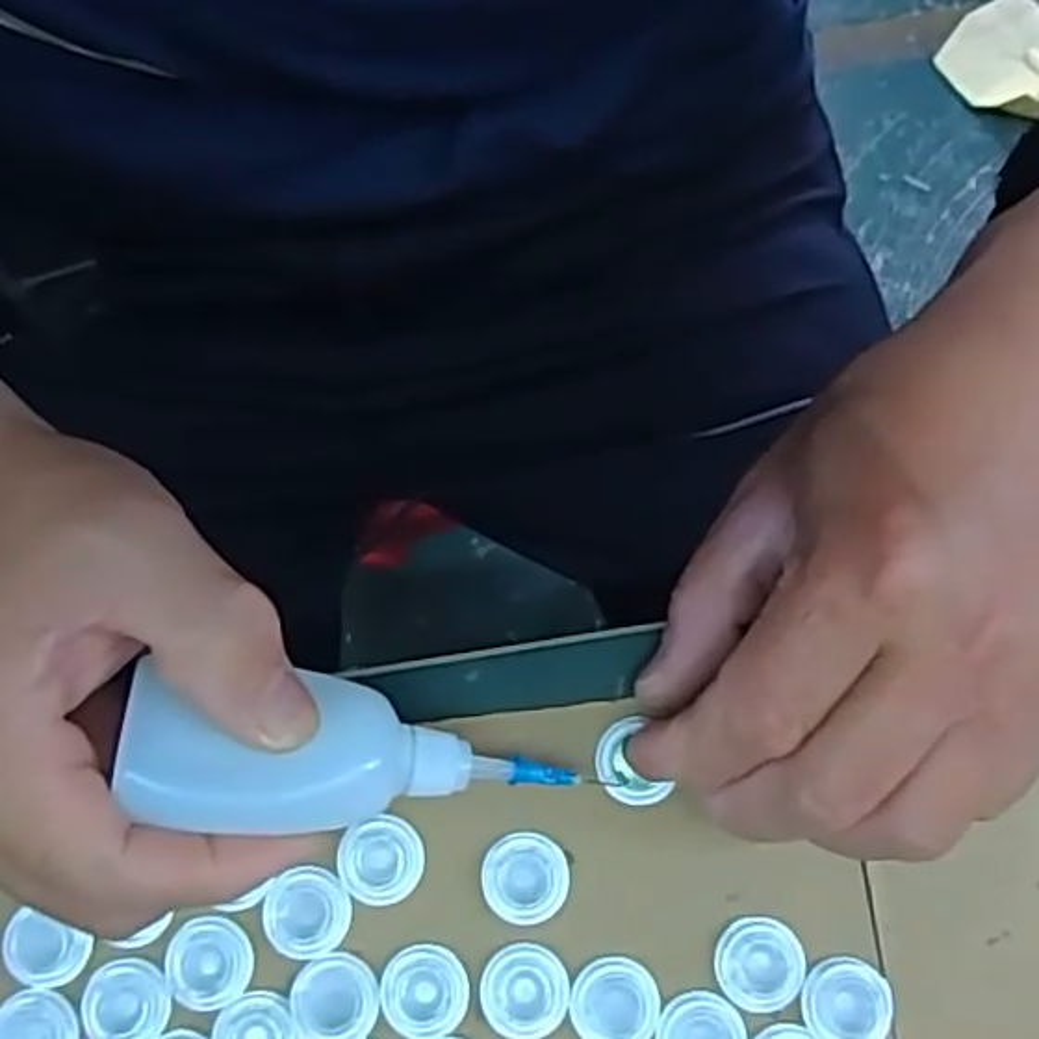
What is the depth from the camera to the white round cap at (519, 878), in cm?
27.6
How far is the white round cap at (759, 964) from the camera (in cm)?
27.0
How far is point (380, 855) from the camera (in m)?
0.275
